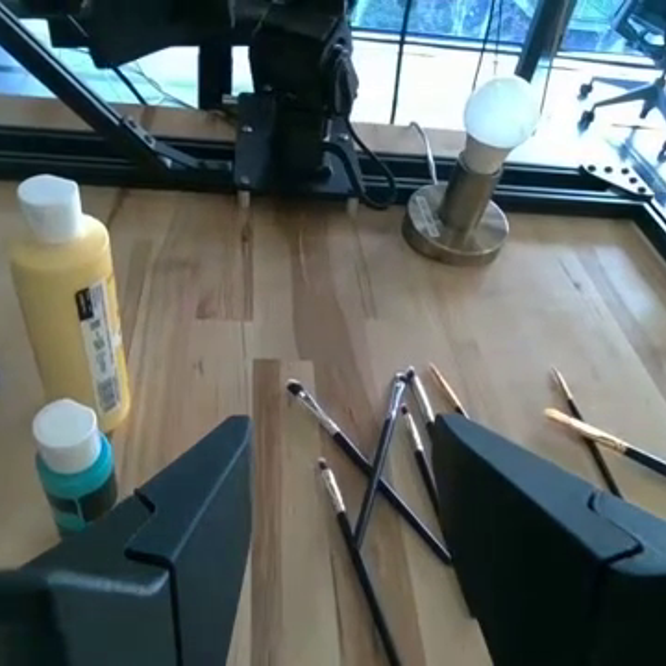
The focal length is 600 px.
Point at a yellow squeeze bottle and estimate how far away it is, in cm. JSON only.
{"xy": [60, 259], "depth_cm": 28.3}
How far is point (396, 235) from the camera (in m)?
0.569
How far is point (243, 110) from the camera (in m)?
0.636
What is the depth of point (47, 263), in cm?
28.2
